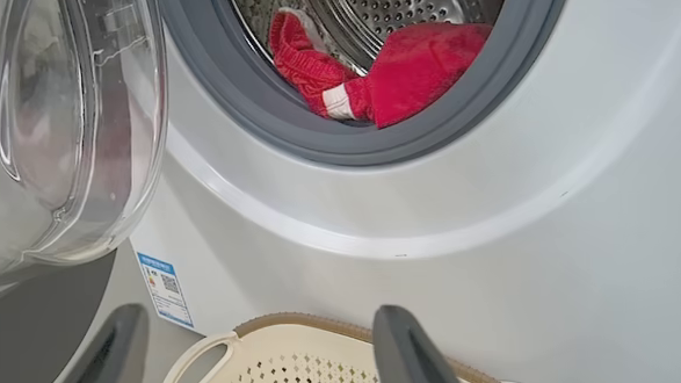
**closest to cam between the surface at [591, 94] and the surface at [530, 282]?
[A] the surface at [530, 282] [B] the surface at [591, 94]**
[B] the surface at [591, 94]

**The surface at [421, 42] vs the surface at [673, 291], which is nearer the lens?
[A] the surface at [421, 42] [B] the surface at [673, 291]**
[B] the surface at [673, 291]

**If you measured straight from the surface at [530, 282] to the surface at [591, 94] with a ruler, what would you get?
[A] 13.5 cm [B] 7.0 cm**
[A] 13.5 cm

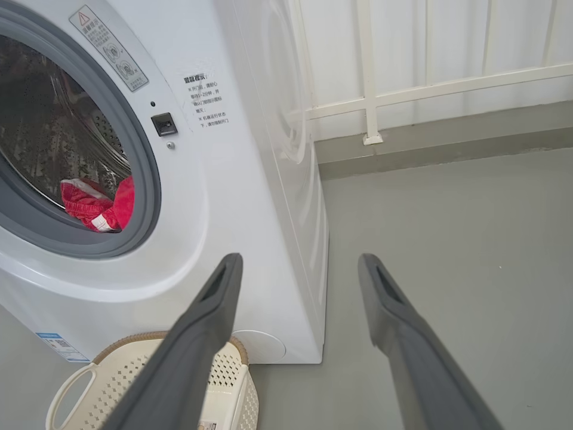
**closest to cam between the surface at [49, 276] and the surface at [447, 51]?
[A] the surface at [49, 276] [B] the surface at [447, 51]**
[A] the surface at [49, 276]

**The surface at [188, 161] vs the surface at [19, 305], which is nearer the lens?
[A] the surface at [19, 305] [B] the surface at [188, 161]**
[B] the surface at [188, 161]

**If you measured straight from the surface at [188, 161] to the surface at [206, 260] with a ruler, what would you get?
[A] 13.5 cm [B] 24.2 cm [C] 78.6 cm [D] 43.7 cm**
[A] 13.5 cm

